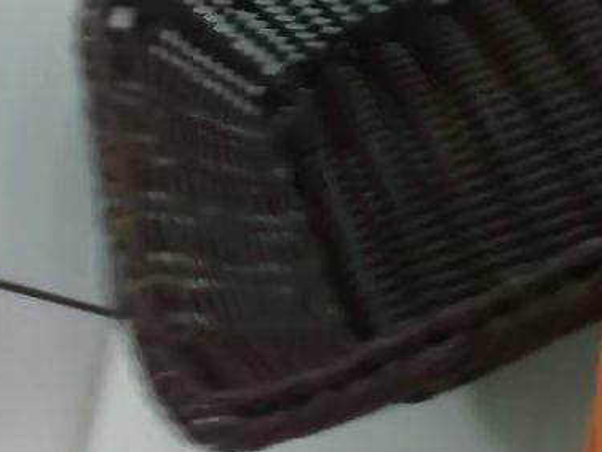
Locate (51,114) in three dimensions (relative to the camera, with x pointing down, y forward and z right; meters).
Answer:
(-0.051, 0.446, -0.113)

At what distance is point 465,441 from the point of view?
0.38m

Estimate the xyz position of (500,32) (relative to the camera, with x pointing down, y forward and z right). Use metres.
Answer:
(-0.087, 0.432, 0.090)

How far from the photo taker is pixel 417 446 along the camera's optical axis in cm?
38.8

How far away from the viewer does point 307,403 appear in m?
0.31

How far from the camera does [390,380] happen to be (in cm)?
30.1

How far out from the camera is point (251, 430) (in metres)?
0.31

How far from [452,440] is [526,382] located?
3.6 cm

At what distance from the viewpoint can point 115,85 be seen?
39.9 centimetres

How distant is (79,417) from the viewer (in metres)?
0.46

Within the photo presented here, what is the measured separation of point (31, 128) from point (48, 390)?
0.380 ft

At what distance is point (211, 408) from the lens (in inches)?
12.48

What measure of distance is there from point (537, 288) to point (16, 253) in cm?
23.4

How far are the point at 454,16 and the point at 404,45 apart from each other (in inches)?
1.07

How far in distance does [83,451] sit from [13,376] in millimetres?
59

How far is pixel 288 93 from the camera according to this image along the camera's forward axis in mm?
483

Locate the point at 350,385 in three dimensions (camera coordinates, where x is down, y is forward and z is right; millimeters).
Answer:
(50, 307, 16)
